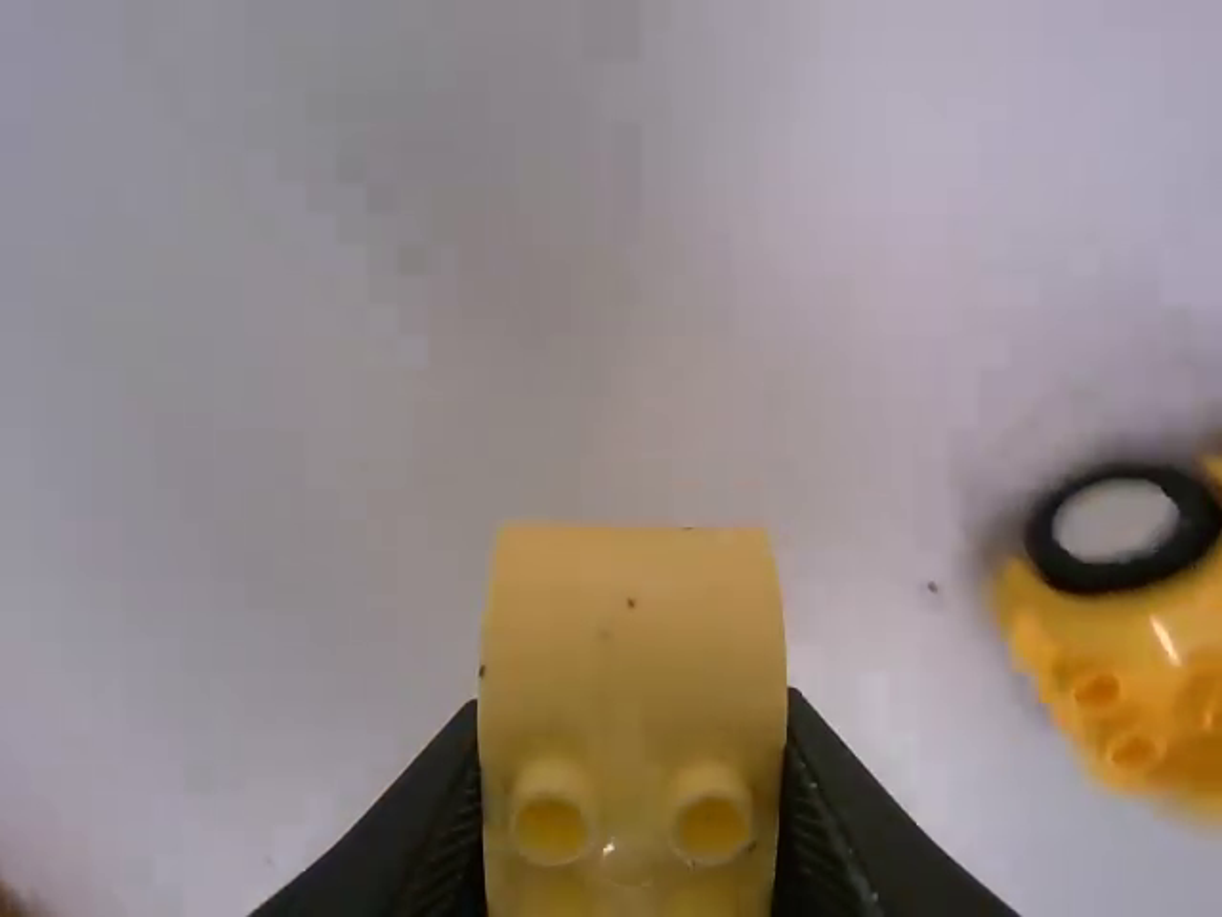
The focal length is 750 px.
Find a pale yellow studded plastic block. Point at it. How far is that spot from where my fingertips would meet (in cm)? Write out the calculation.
Where the fingertips would meet: at (631, 736), depth ≈ 9.5 cm
Pale yellow studded plastic block: at (634, 658), depth ≈ 7.4 cm
Forward = object depth - fingertip depth = 7.4 - 9.5 = -2.1 cm
Right of the fingertips ≈ 0.0 cm
Down from the fingertips ≈ -1.5 cm
Straight-line distance = √(forward² + right² + down²) = √((-2.1)² + 0.0² + (-1.5)²) = 2.6 cm
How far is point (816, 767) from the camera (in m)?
0.07
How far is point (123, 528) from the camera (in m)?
0.14
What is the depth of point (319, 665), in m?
0.16
